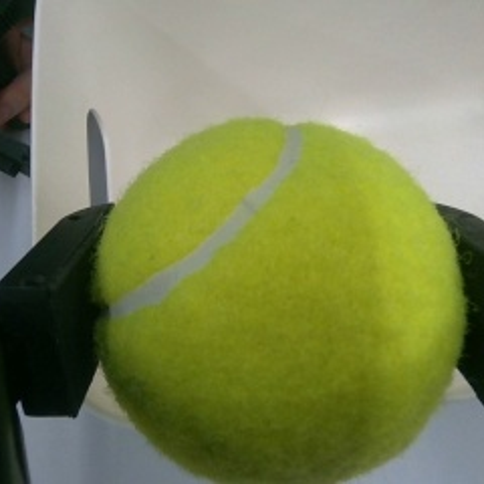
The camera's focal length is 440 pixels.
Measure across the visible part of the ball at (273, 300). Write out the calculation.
True span ~ 5.6 cm
Edge pixels: (97, 300), (462, 300)
Apparent span = 462 - 97 = 365 px
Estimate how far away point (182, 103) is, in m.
0.256
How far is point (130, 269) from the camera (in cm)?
6.1
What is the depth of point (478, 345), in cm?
7.7
